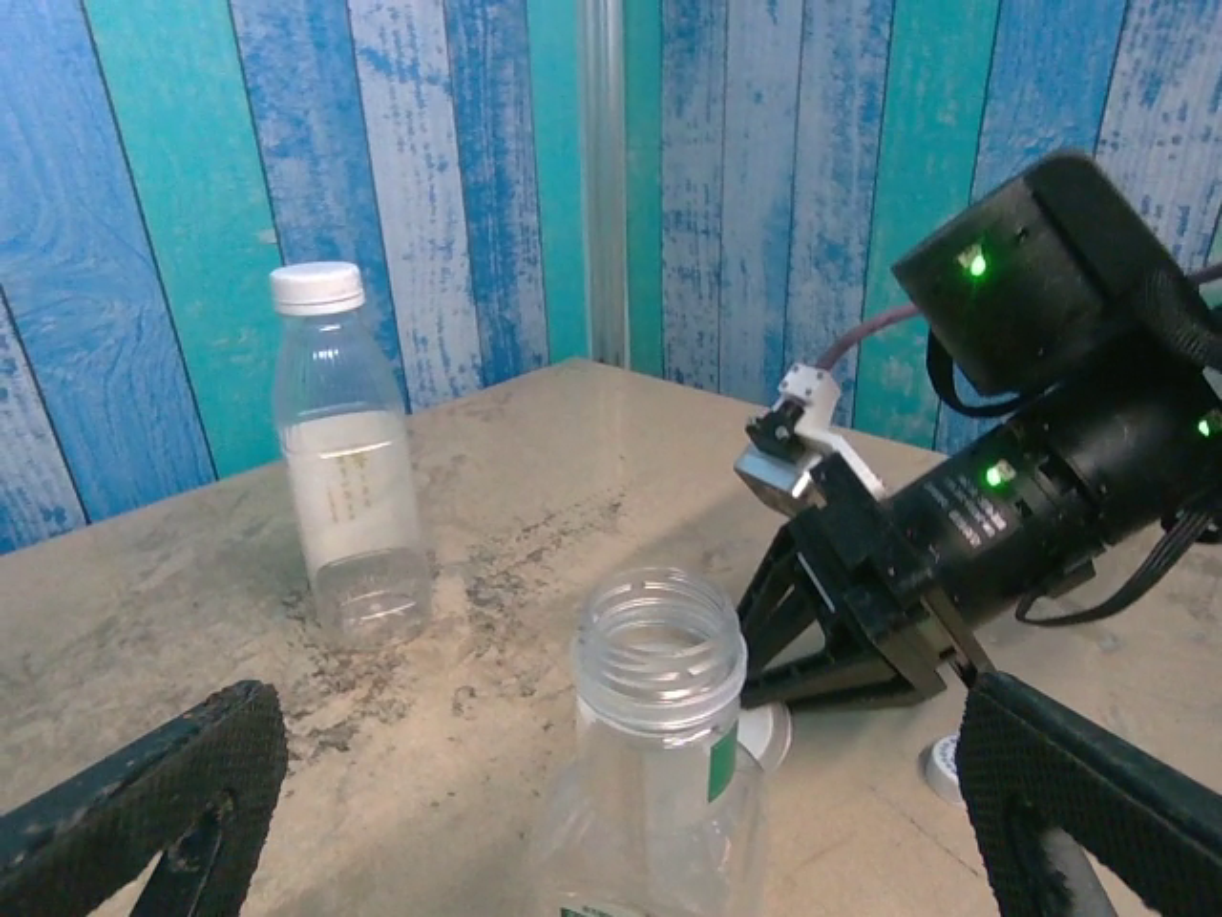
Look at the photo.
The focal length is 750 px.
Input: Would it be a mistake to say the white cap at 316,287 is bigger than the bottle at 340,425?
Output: yes
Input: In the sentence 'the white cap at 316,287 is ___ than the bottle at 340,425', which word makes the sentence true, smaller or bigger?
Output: smaller
